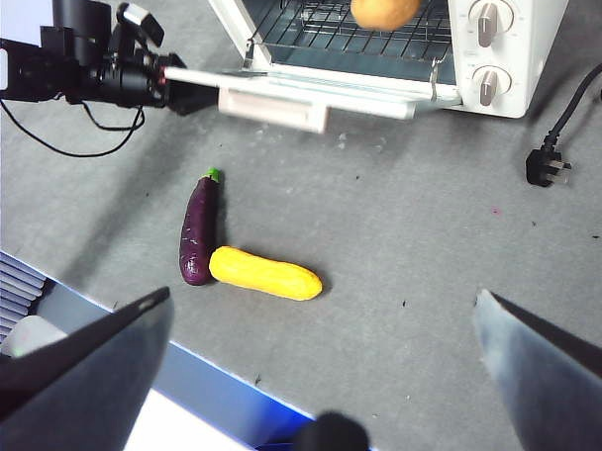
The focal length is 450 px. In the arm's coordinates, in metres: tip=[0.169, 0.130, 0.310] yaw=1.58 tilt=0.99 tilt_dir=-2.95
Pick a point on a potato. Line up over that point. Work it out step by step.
Potato: pixel (391, 0)
Spot straight below the gripper: (416, 440)
Gap right in the picture ~ 0.031 m (measured parallel to the ground, though from here the point appears left of the landing spot)
Gap up in the picture ~ 0.310 m
Picture right, in the arm's axes = (cos(yaw), sin(yaw)) = (cos(1.58), sin(1.58)) = (-0.009, 1.000)
Picture up, in the arm's axes = (-sin(yaw), cos(yaw)) = (-1.000, -0.009)
Move = gap right * picture right + gap up * picture up = 0.031 * (-0.009, 1.000) + 0.310 * (-1.000, -0.009) = (-0.310, 0.028) m
New position = tip + move = (0.169, 0.130) + (-0.310, 0.028) = (-0.141, 0.158) m
Distance to move = sqrt((-0.310)**2 + 0.028**2) = 0.311 m
Lined up before the move (within 0.02 m)? 0.311 >= 0.02, so no
